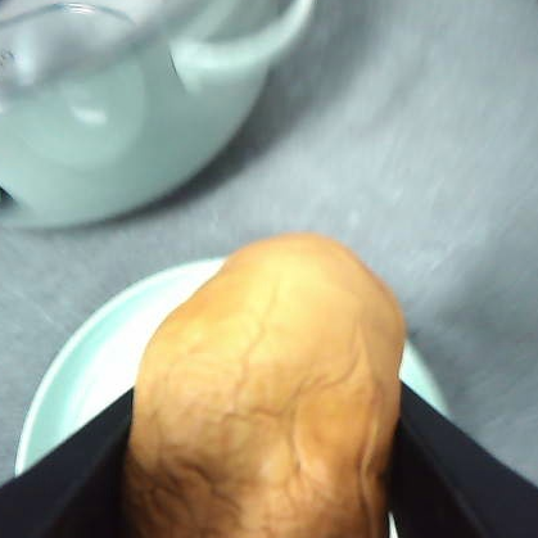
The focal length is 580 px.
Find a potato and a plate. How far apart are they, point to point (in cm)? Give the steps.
Potato: at (265, 415), depth ≈ 8.5 cm
Plate: at (93, 370), depth ≈ 29.5 cm
Difference in the image plane ≈ 9.2 cm
Depth difference = 29.5 - 8.5 = 21.0 cm
Total distance = sqrt(difference in the image plane^2 + depth difference^2) = sqrt(9.2^2 + 21.0^2) = 22.9 cm
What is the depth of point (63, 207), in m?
0.281
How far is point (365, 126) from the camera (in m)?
0.340
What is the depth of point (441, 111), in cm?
34.0
